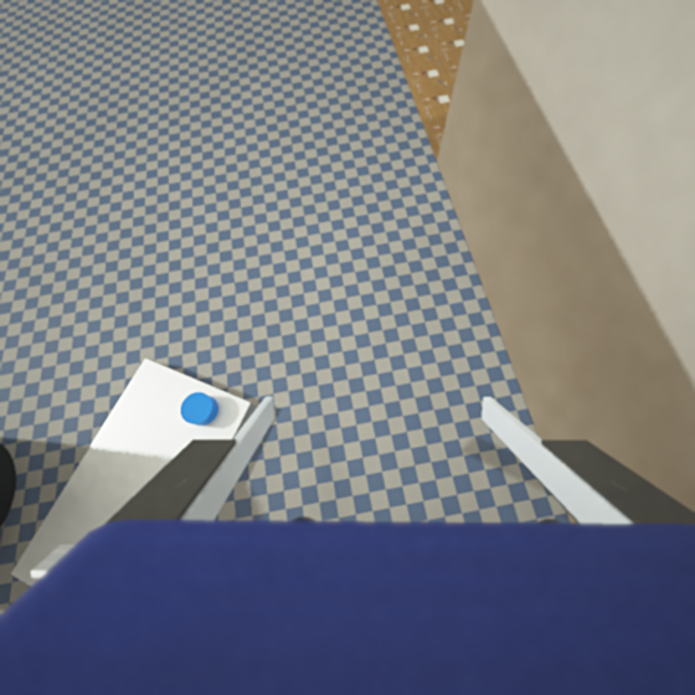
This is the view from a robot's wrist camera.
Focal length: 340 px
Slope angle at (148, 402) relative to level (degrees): 0
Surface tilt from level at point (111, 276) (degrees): 0
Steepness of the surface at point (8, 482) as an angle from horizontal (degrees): 87
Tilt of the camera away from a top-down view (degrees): 20
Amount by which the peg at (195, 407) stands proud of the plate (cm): 1
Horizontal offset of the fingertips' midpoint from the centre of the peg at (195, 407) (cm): 10
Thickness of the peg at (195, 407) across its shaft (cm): 2
